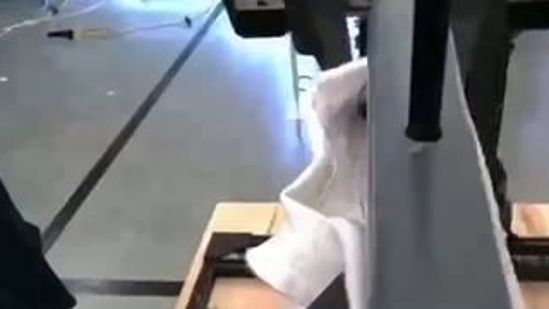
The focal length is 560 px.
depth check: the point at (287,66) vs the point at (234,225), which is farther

the point at (287,66)

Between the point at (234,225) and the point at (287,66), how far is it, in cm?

roughly 274.2 cm

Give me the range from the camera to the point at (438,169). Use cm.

roughly 8.6 cm

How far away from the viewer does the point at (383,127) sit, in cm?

roughly 9.6 cm

